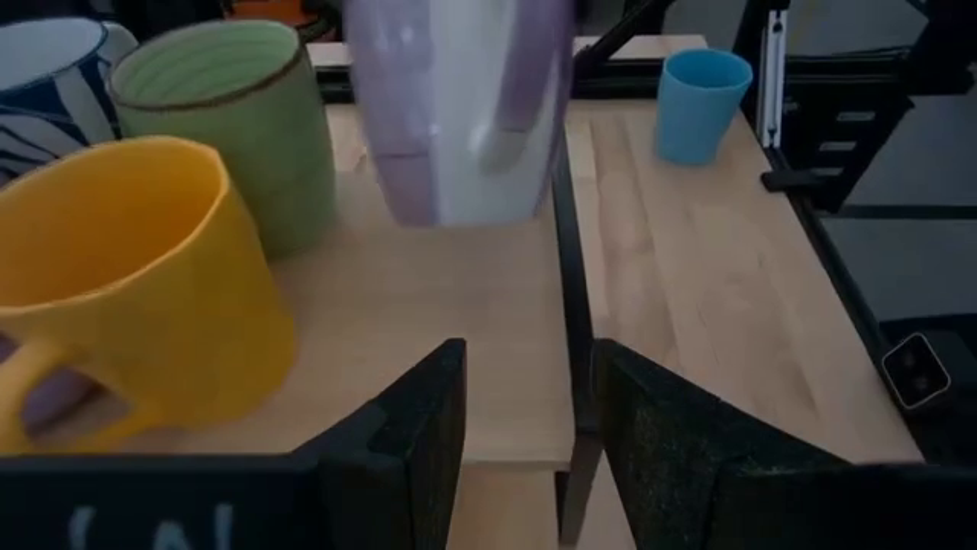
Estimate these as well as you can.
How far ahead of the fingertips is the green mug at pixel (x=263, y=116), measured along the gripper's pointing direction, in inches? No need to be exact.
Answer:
5 in
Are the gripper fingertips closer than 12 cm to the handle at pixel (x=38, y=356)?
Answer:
No
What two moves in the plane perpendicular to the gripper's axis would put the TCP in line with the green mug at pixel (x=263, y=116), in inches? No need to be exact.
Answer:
Left: 4 in, up: 2 in
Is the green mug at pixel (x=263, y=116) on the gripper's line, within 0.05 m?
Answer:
No
